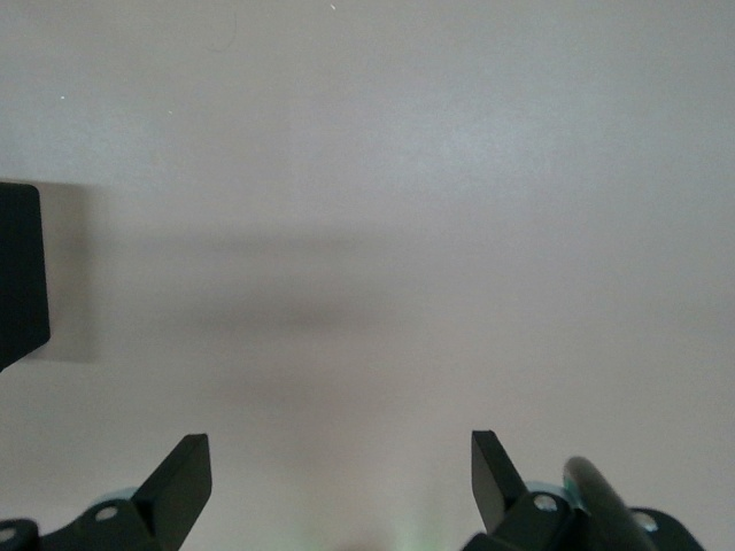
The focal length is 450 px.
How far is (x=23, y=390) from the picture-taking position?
655 millimetres

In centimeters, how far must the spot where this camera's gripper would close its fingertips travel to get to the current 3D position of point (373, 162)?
44.8

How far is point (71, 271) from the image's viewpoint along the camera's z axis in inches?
24.16

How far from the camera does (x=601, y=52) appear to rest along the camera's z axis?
1.713 feet

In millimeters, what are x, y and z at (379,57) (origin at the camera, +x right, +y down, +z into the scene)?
(11, -266, 536)

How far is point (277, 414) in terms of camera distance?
642 mm

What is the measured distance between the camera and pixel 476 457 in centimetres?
14.5

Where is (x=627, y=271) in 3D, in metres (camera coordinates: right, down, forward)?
(0.334, -0.008, 0.574)

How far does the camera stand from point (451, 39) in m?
0.527

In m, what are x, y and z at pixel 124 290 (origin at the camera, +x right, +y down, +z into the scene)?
(-0.342, 0.019, 0.615)

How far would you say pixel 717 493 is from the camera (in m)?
0.633

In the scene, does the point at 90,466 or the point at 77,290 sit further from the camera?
the point at 90,466

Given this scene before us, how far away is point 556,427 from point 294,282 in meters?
0.419

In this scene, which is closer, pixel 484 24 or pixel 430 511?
pixel 484 24

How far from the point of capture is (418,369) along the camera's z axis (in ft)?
2.020

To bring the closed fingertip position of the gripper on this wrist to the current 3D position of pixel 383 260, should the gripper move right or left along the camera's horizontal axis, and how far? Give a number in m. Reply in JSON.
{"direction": "right", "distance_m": 0.027}

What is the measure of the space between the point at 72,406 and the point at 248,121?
0.497 m

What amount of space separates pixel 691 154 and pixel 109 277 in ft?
2.542

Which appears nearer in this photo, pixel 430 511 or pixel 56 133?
pixel 56 133

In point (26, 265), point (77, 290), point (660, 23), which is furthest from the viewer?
point (77, 290)

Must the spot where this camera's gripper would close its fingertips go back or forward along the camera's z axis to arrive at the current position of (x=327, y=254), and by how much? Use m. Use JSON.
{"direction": "forward", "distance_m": 0.425}

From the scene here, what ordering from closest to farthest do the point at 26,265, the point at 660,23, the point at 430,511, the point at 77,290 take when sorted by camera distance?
the point at 660,23, the point at 26,265, the point at 77,290, the point at 430,511

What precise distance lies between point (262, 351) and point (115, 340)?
8.44 inches

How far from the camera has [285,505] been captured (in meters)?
0.674

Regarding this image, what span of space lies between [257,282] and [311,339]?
0.349 ft

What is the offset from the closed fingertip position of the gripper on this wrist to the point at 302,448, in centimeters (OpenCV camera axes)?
(-8.9, 19.2, 48.7)

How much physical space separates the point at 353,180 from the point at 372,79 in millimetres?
124
